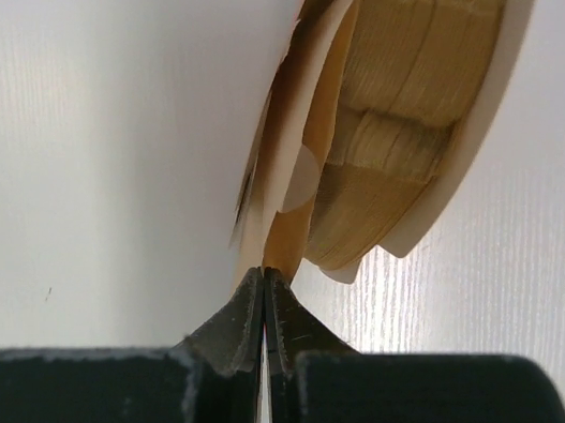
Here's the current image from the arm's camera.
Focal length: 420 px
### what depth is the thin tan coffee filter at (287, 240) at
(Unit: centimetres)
approx. 14.6cm

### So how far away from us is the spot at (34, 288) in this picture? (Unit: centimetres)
approx. 25.9cm

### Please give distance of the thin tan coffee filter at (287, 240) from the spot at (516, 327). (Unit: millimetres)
approx. 172mm

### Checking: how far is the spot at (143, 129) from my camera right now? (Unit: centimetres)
approx. 23.9cm

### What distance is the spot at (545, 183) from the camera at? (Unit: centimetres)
approx. 22.8cm

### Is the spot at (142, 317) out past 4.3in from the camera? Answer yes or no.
yes

